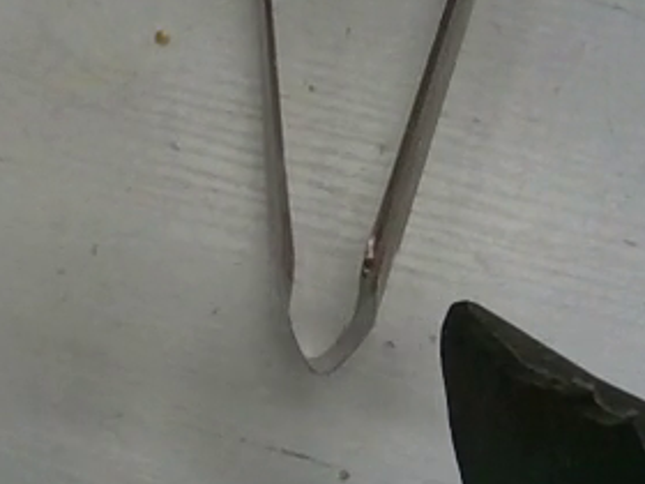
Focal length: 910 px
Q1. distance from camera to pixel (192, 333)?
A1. 230 millimetres.

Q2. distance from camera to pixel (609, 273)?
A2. 236 millimetres.

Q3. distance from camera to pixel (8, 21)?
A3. 229 millimetres.

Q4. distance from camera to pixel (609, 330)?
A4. 236 millimetres.

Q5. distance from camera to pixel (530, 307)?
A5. 235 millimetres.

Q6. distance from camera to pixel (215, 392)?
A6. 230 millimetres.

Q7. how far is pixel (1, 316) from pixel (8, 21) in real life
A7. 77 millimetres.

